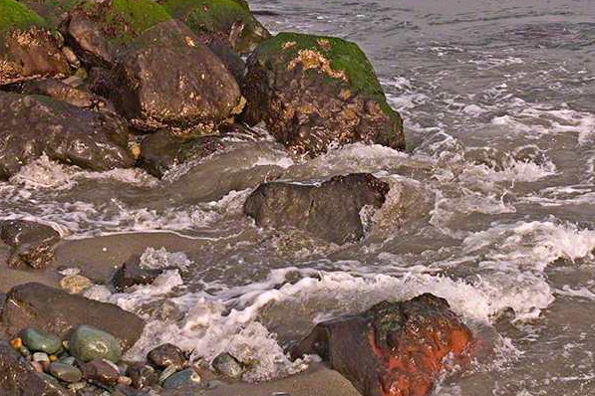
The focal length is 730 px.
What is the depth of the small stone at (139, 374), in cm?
473.0
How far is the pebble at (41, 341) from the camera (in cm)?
489.1
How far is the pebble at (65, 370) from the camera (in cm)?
459.0
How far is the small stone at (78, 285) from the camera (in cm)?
592.6
